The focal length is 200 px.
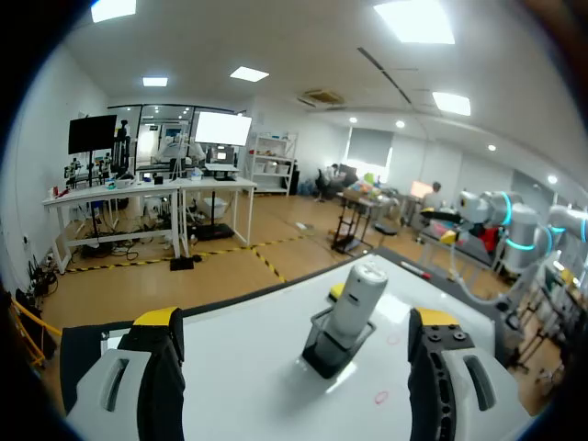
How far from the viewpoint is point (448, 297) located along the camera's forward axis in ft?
1.637

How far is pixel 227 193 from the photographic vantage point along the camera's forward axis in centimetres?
471.1

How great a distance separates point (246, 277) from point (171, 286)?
0.690m

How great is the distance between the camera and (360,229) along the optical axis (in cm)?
330.6

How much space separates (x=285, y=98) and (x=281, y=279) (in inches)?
172.93

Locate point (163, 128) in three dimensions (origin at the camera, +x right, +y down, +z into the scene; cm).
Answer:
(-365.9, -267.8, 380.7)

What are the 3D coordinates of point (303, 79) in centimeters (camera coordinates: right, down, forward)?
(9.2, -272.5, 283.5)

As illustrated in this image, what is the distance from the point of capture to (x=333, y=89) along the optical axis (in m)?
3.088

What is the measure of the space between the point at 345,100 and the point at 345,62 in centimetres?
174.2

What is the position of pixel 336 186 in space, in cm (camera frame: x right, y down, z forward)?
(101.8, -107.9, 507.6)

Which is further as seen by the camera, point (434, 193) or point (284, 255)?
point (434, 193)

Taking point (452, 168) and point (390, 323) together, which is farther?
point (452, 168)

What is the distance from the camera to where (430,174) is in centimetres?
362.1

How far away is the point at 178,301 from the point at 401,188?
15.656 ft

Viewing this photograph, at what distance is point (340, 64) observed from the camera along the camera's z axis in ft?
6.696

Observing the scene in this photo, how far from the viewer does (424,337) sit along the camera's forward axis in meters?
0.060

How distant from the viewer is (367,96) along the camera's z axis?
2.984 meters

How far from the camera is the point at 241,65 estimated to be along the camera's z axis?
2372 mm

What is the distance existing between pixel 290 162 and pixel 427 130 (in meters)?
3.580

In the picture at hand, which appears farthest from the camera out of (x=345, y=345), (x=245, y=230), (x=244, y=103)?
(x=244, y=103)

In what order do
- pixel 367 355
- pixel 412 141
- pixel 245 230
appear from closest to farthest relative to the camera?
pixel 367 355 → pixel 245 230 → pixel 412 141

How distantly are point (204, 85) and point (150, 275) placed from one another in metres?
4.285
